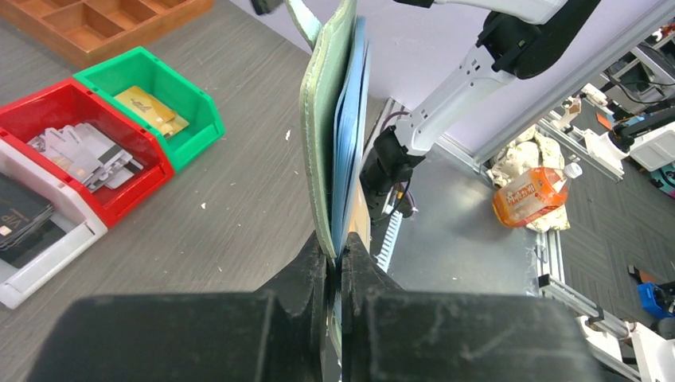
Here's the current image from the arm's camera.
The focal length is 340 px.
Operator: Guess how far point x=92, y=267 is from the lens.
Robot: 43.2 cm
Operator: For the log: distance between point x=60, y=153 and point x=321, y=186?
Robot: 51.8 cm
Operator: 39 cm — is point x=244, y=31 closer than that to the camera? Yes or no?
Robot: no
